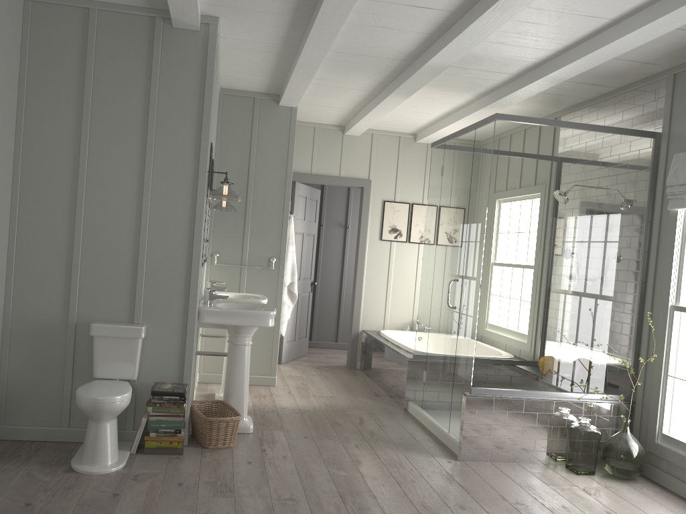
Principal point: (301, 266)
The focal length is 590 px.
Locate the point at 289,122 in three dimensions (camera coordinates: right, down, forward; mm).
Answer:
(-111, -1375, 5643)

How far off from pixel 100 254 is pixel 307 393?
257 cm

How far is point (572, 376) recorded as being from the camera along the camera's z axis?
413cm

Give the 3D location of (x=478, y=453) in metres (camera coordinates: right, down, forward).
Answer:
(1.20, 1.27, 4.02)

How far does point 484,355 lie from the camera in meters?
4.04

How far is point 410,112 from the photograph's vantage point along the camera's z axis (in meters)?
5.87

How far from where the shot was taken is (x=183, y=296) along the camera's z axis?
384cm

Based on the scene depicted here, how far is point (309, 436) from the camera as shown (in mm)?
4288

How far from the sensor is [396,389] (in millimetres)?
5466

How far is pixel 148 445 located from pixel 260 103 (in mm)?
3333

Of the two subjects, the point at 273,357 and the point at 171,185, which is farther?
the point at 273,357

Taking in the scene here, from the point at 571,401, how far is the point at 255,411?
2361 mm

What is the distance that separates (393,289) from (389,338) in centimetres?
90

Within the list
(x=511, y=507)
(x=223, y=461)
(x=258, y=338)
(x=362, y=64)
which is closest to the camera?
(x=511, y=507)

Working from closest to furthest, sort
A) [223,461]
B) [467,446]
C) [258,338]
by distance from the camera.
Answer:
[223,461] → [467,446] → [258,338]

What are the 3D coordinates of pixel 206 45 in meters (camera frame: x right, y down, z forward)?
(-0.61, -1.41, 3.79)

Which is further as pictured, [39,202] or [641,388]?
[641,388]

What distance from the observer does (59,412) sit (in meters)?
3.76

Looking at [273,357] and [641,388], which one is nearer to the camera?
[641,388]

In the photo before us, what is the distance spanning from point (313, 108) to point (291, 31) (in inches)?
84.1

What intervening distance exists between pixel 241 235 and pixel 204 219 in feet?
5.38

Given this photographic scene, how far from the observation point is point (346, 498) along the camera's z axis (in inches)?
128

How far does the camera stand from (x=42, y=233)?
3703 millimetres
